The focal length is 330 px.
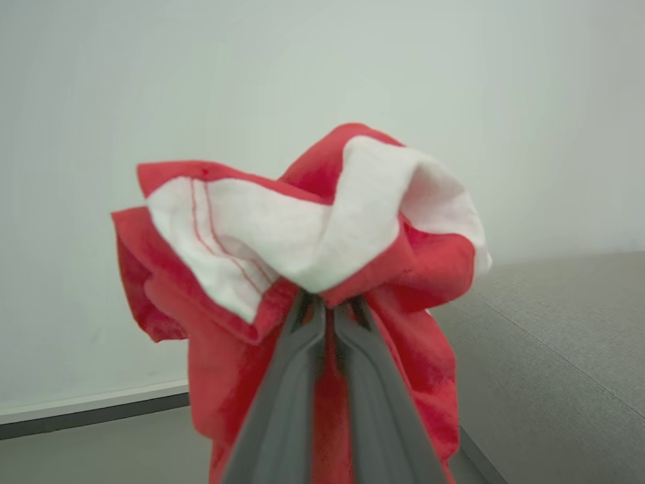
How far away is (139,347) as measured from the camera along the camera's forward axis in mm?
606

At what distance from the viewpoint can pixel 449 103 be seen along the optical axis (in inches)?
25.53

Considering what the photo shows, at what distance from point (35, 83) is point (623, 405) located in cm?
85.6

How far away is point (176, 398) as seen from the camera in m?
0.670

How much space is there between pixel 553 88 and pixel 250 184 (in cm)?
89.2

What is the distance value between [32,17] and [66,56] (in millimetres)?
53

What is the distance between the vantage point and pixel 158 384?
2.130 ft

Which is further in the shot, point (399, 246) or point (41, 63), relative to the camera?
point (41, 63)

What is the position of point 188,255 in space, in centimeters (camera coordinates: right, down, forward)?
(-3.6, 0.4, 8.7)

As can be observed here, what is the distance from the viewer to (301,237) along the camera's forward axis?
90 millimetres

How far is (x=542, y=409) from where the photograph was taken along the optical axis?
0.444 meters

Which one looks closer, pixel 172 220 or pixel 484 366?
pixel 172 220

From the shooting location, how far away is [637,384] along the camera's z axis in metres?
0.392

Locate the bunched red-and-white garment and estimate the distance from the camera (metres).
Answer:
[307,222], 0.092 metres

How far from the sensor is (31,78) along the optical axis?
1.356 ft

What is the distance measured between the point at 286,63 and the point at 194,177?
0.501 metres

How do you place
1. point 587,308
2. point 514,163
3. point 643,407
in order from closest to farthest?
point 643,407 < point 587,308 < point 514,163

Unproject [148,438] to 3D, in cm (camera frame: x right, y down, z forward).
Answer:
(-33.7, 38.1, 60.3)
